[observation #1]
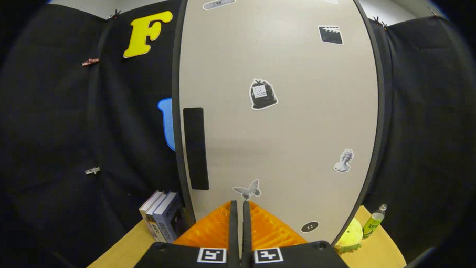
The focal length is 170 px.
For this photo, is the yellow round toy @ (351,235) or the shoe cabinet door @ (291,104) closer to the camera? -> the shoe cabinet door
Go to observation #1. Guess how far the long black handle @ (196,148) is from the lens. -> 28.8 cm
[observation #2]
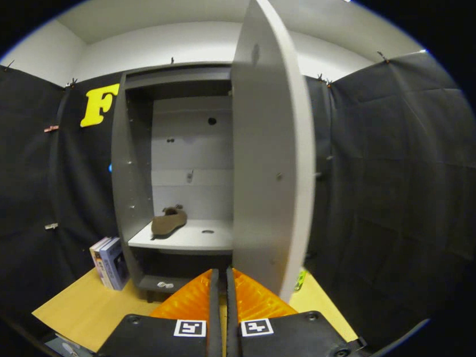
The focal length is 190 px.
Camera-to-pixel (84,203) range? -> 75.8 cm
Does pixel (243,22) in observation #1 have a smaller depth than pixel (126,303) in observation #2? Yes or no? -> yes
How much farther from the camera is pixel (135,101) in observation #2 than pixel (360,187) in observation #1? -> 26.9 cm
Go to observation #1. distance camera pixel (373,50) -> 20.3 cm
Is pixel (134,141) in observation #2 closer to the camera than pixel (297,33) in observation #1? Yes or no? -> no
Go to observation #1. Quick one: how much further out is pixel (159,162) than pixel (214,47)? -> 54.3 cm
